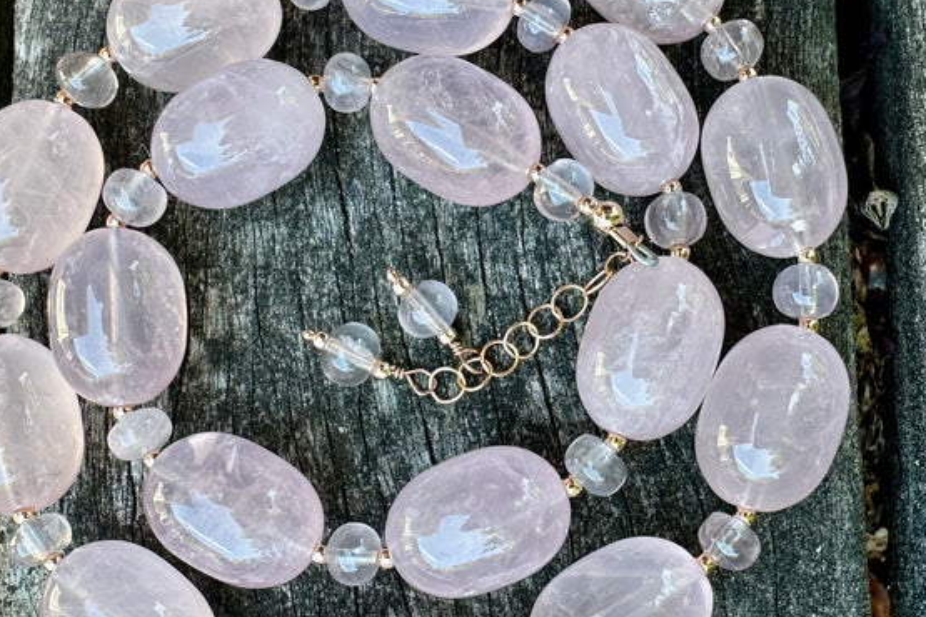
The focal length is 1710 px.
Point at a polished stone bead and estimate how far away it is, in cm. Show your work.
Pixel: (478, 522)
Opposite edges: (391, 554), (564, 491)
Apparent span = √((564 - 391)² + (554 - 491)²) = 184 px
Actual span ≈ 2.4 cm
Depth = focal length × actual span / apparent span = 1710 × 2.4 / 184 = 22.3 cm
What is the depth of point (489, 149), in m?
0.226
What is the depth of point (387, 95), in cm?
22.8
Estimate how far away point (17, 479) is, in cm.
22.3
